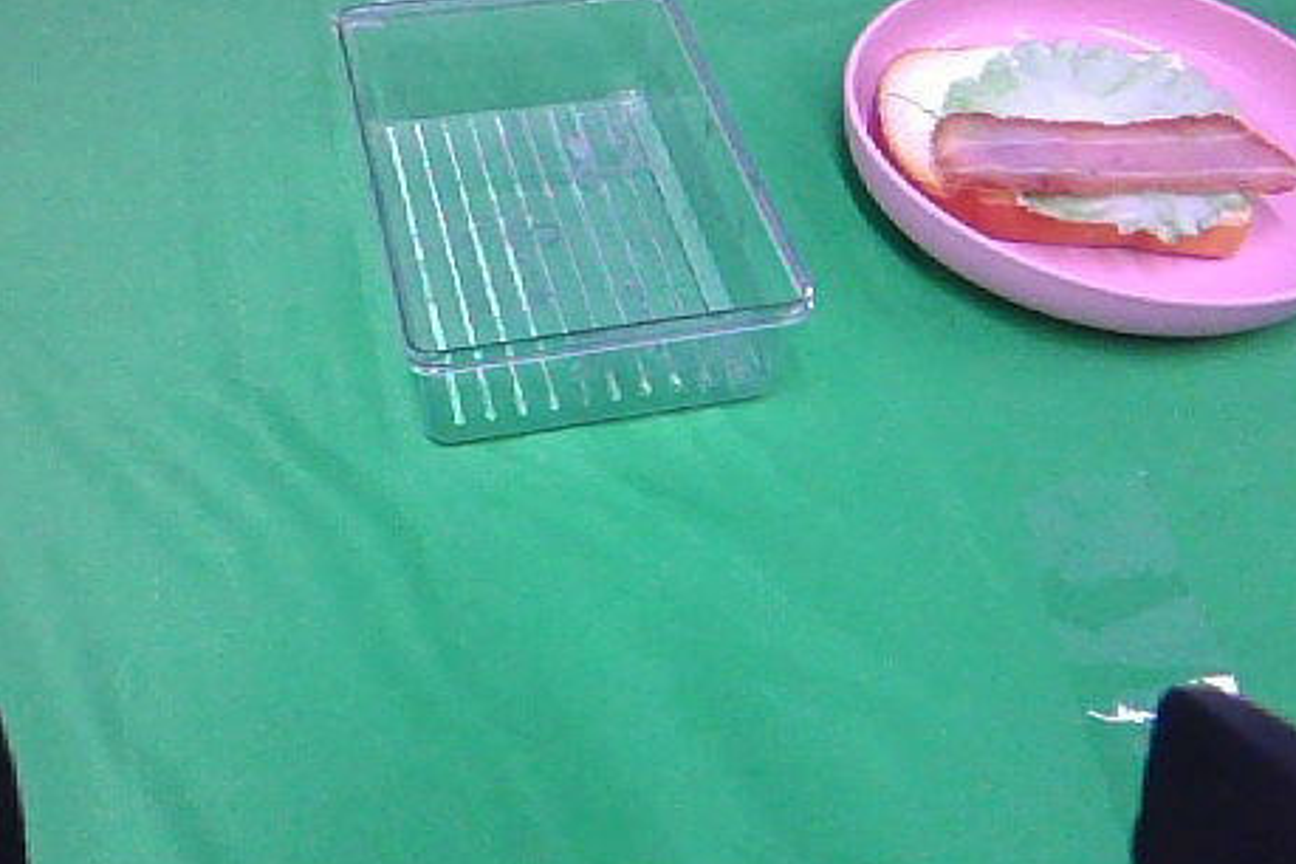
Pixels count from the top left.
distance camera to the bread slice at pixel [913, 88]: 564 mm.
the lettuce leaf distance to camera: 568 mm.
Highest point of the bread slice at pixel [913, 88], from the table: 25 mm.
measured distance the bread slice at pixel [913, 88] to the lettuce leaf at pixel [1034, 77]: 51 mm.
